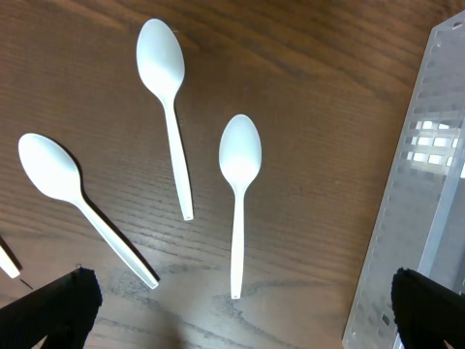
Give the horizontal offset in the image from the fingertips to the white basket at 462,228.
223 mm to the right
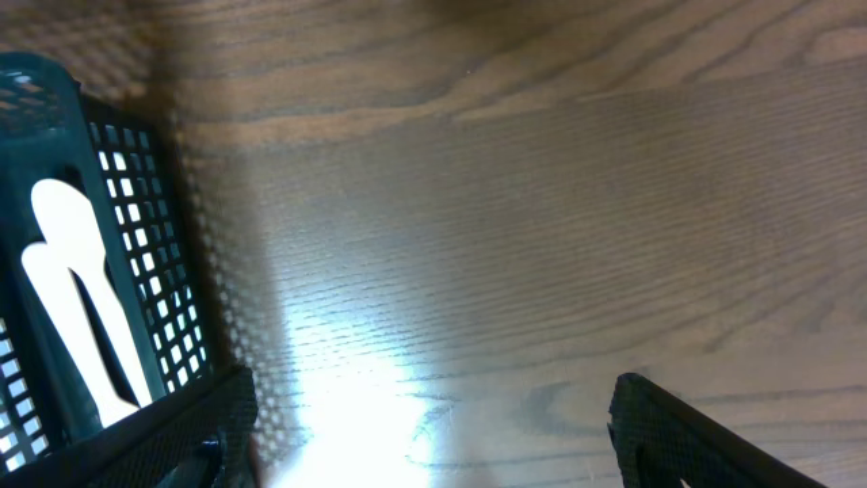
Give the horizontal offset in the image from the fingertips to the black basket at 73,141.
143 mm to the left
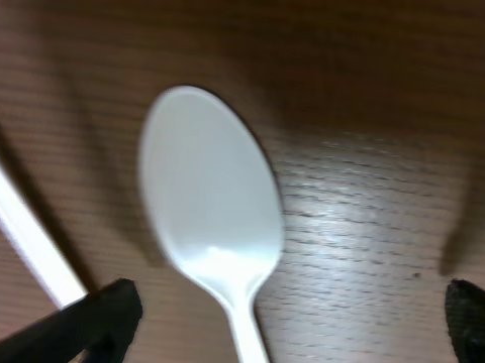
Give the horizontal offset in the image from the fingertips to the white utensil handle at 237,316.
17 mm to the left
